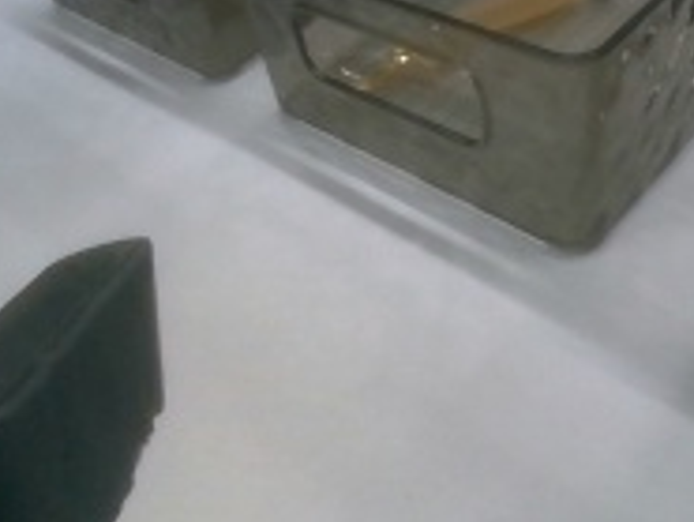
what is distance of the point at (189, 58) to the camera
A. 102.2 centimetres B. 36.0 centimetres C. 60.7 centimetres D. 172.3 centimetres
B. 36.0 centimetres
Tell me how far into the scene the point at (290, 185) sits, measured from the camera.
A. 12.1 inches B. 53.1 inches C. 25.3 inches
A. 12.1 inches
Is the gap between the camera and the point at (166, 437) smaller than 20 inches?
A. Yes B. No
A. Yes
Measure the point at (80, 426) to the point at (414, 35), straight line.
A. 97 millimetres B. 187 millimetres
B. 187 millimetres
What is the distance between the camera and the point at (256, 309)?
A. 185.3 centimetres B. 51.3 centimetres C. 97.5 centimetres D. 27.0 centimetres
D. 27.0 centimetres
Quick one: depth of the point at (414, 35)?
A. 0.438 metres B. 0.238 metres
B. 0.238 metres
